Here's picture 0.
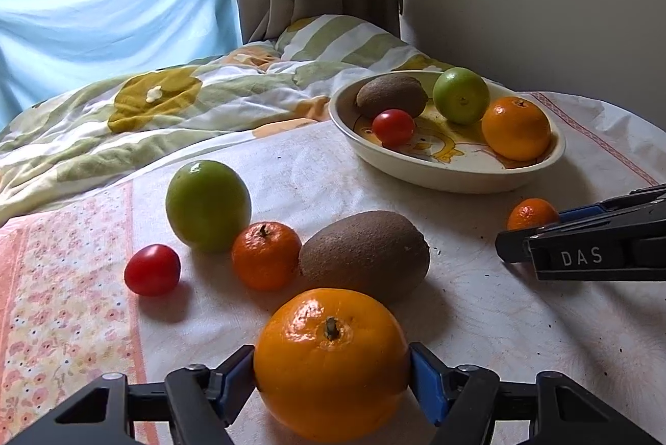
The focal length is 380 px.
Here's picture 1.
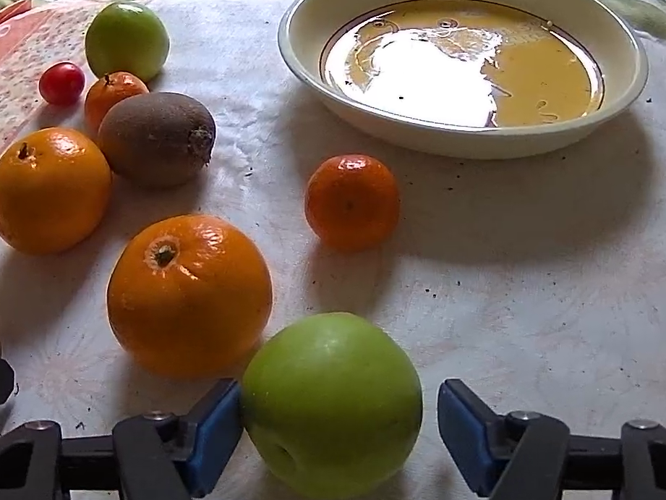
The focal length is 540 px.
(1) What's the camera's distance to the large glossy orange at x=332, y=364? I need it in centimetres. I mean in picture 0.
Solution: The large glossy orange at x=332, y=364 appears at a camera distance of 11.8 centimeters.
